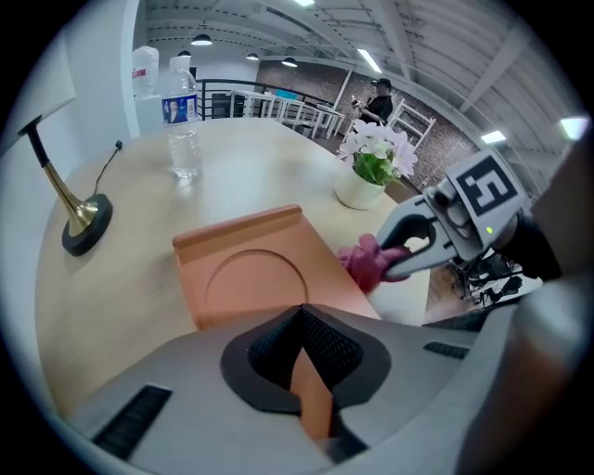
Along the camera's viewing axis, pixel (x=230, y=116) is 96.2 in out.
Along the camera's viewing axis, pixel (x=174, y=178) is 9.0 in out.
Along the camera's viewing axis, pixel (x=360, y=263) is 6.1 in out.
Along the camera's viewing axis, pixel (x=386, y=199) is 17.7 in out.
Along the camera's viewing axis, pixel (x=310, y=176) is 14.6 in out.
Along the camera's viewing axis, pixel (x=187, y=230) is 7.2 in out.
